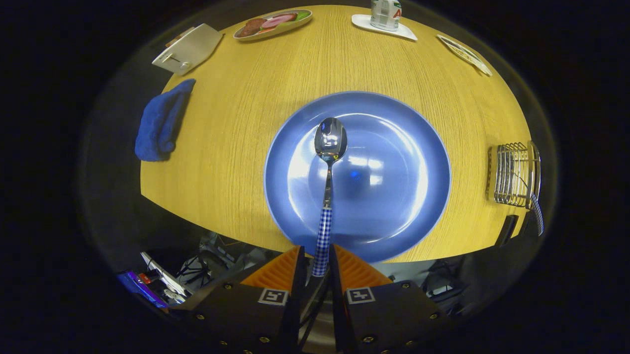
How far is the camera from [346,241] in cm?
18.0

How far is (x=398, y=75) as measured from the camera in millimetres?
174

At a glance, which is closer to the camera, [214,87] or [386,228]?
[386,228]

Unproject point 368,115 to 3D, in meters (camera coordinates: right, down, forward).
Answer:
(0.063, -0.085, 0.174)

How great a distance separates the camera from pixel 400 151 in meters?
0.171

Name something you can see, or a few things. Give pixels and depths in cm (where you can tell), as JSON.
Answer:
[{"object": "card", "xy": [464, 52]}, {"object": "wire cutlery holder", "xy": [512, 175]}, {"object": "round blue plate", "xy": [394, 147], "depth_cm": 17.3}, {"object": "wooden table", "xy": [235, 147], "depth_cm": 21.6}, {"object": "spoon", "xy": [330, 142], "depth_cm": 17.1}, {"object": "folded blue cloth", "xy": [160, 123]}]

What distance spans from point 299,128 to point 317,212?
0.374 feet

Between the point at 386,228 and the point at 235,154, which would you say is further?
the point at 235,154

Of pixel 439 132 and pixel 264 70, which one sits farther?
pixel 264 70

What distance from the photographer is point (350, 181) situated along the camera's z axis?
0.183 meters

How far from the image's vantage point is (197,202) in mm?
232

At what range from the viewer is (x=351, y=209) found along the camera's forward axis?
18.3 cm

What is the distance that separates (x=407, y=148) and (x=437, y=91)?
14.0cm

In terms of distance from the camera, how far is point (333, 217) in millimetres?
185

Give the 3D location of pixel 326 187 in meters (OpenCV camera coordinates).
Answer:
(0.013, 0.013, 0.178)

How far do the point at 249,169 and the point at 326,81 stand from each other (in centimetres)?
17.7

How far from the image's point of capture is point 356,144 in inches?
7.12

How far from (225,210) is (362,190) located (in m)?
0.200
